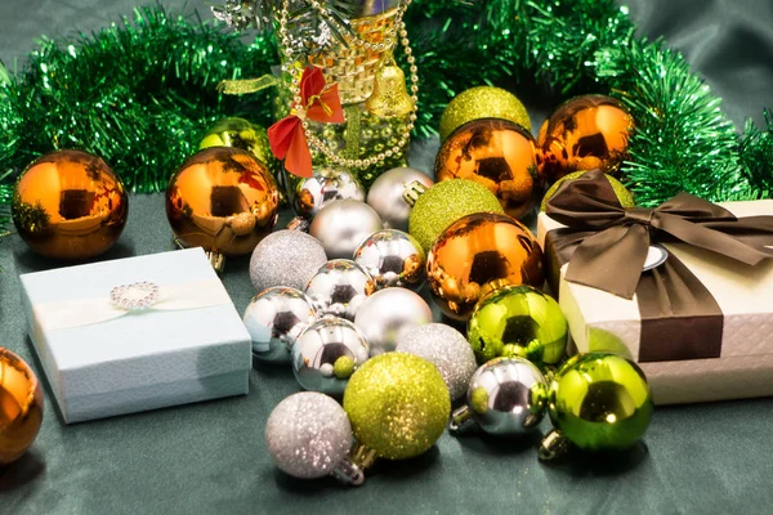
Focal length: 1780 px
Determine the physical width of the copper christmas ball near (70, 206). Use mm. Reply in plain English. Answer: Approximately 59 mm.
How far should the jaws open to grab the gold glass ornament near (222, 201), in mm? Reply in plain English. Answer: About 61 mm, judging by the image.
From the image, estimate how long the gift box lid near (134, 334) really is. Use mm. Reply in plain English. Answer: Around 103 mm long.
